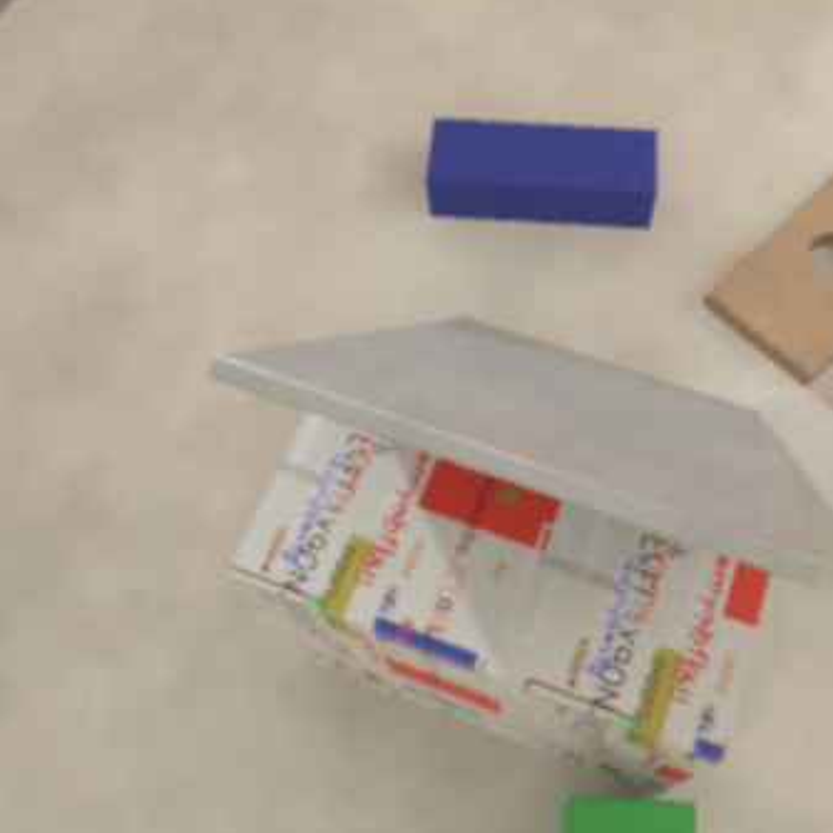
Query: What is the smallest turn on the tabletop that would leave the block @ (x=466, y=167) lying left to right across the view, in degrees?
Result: 6
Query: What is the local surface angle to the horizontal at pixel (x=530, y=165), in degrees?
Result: 0
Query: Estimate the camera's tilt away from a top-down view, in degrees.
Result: 24
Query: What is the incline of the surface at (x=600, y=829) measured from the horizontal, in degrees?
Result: 0
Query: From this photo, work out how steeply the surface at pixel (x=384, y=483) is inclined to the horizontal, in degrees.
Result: 0
